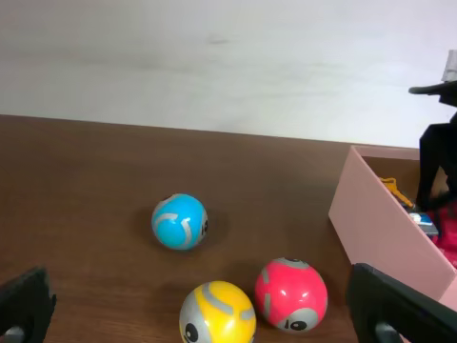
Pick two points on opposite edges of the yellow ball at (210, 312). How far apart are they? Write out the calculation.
Real size ≈ 5.5 cm
Opposite edges: (181, 312), (253, 312)
Size in pixels = 253 - 181 = 72 px
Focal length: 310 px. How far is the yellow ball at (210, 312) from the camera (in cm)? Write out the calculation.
Distance = focal length * real size / size in pixels = 310 * 5.5 / 72 = 23.7 cm
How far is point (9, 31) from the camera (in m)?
0.59
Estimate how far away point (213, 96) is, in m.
0.61
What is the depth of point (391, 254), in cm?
26.9
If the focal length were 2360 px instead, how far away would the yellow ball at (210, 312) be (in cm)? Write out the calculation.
Distance = focal length * real size / size in pixels = 2360 * 5.5 / 72 = 180.3 cm
